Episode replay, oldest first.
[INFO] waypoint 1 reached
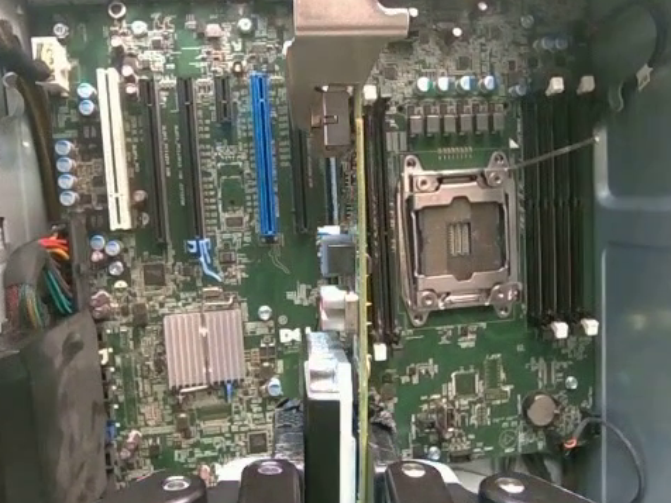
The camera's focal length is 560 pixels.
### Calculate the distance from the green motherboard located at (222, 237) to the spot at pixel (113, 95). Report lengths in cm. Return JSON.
{"answer_cm": 9.7}

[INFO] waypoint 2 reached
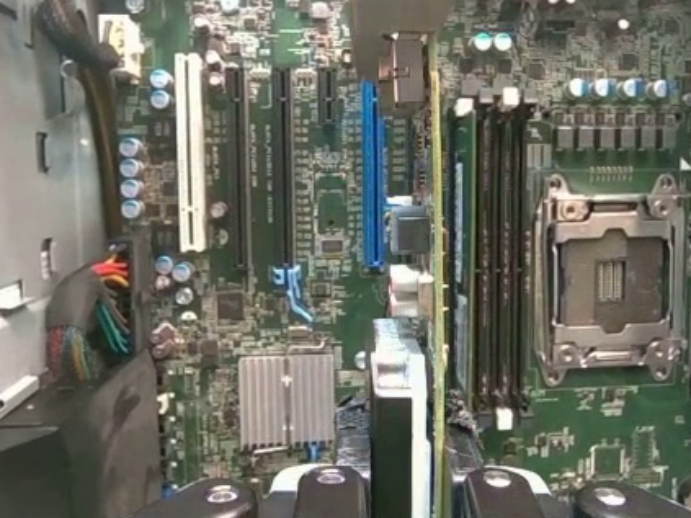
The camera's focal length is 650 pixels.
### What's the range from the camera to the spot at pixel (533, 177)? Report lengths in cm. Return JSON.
{"answer_cm": 30.2}

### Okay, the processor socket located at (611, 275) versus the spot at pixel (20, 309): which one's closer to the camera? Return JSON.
{"answer": "spot at pixel (20, 309)"}

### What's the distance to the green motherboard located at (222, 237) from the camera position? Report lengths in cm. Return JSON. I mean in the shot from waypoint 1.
{"answer_cm": 31.8}

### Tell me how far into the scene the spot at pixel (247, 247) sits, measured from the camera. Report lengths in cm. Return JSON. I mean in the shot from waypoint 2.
{"answer_cm": 29.6}

